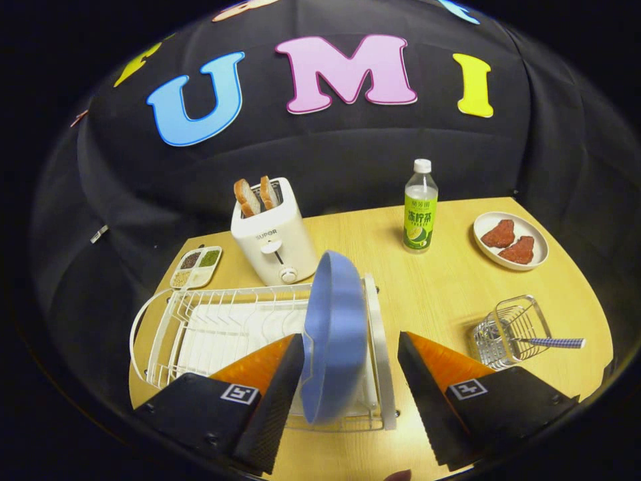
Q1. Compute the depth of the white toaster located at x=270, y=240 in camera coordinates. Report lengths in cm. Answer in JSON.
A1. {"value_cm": 33.9}

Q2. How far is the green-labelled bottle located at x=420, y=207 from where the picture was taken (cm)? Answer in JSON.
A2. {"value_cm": 33.9}

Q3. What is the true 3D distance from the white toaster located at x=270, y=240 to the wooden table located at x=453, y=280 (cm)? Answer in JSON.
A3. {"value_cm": 32.9}

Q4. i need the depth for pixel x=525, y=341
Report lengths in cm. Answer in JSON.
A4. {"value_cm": 18.1}

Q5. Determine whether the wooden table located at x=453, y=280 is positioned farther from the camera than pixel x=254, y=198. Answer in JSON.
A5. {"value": false}

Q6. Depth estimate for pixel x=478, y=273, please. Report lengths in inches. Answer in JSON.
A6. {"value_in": 13.2}

